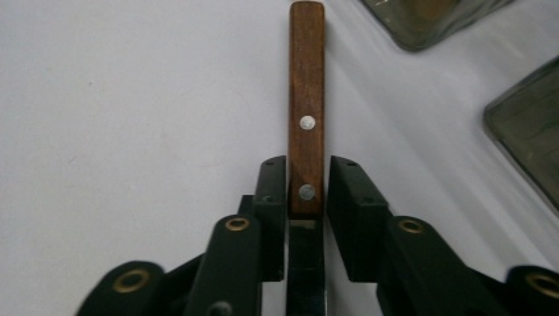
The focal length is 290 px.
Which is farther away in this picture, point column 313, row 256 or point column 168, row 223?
Seen from the camera, of point column 313, row 256 and point column 168, row 223 the further one is point column 168, row 223.
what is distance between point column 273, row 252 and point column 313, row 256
Measured in 3D, the distance from point column 273, row 252 to point column 313, row 256 is 1.7 cm.
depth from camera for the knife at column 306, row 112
The depth of the knife at column 306, row 112 is 9.4 cm.
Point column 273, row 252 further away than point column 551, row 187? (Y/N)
N
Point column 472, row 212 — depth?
The depth at point column 472, row 212 is 10.9 cm.
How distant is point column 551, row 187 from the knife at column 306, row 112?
Point column 551, row 187 lies at a distance from the knife at column 306, row 112 of about 9.7 cm.
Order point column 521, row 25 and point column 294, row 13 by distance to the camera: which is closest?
Of point column 521, row 25 and point column 294, row 13, the shallower in depth is point column 294, row 13.
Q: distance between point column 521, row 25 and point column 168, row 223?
The distance separating point column 521, row 25 and point column 168, row 223 is roughly 18.4 cm.
